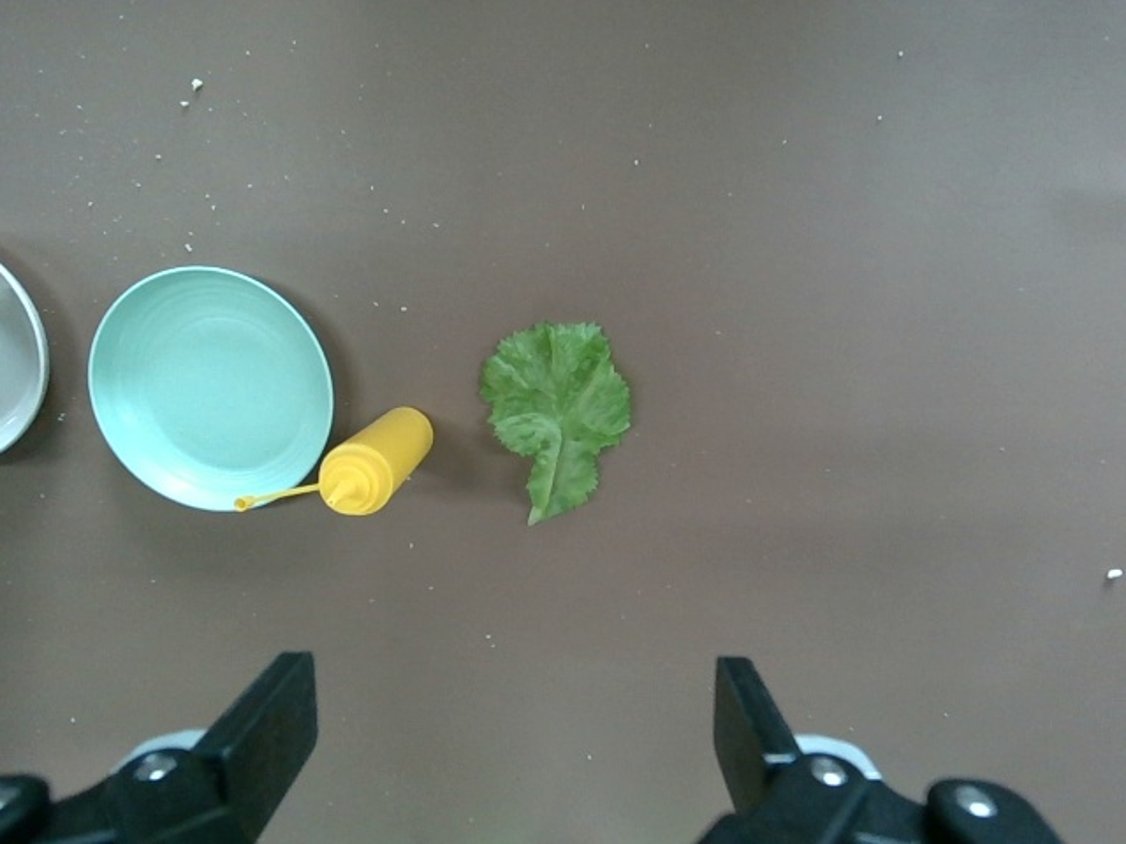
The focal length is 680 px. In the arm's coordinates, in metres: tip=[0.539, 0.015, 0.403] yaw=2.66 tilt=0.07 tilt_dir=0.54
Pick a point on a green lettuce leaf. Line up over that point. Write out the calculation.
Green lettuce leaf: pixel (556, 408)
Spot straight below the gripper: (566, 414)
Gap right in the image ~ -0.007 m
Gap up in the image ~ 0.005 m
Image right, in the arm's axes = (cos(yaw), sin(yaw)) = (cos(2.66), sin(2.66)) = (-0.886, 0.463)
Image up, in the arm's axes = (-sin(yaw), cos(yaw)) = (-0.463, -0.886)
Move = gap right * image right + gap up * image up = -0.007 * (-0.886, 0.463) + 0.005 * (-0.463, -0.886) = (0.004, -0.008) m
Target = tip + move = (0.539, 0.015) + (0.004, -0.008) = (0.543, 0.007) m
Length of the move = sqrt(0.004**2 + (-0.008)**2) = 0.009 m
Lined up before the move (within 0.02 m)? 0.009 < 0.02, so yes
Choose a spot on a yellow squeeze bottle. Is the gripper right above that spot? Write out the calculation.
Yellow squeeze bottle: pixel (373, 461)
Spot straight below the gripper: (566, 414)
Gap right in the image ~ -0.117 m
Gap up in the image ~ -0.007 m
Image right, in the arm's axes = (cos(yaw), sin(yaw)) = (cos(2.66), sin(2.66)) = (-0.886, 0.463)
Image up, in the arm's axes = (-sin(yaw), cos(yaw)) = (-0.463, -0.886)
Move = gap right * image right + gap up * image up = -0.117 * (-0.886, 0.463) + (-0.007) * (-0.463, -0.886) = (0.107, -0.048) m
Target = tip + move = (0.539, 0.015) + (0.107, -0.048) = (0.646, -0.033) m
Length of the move = sqrt(0.107**2 + (-0.048)**2) = 0.117 m
Lined up (within 0.02 m)? 0.117 >= 0.02, so no
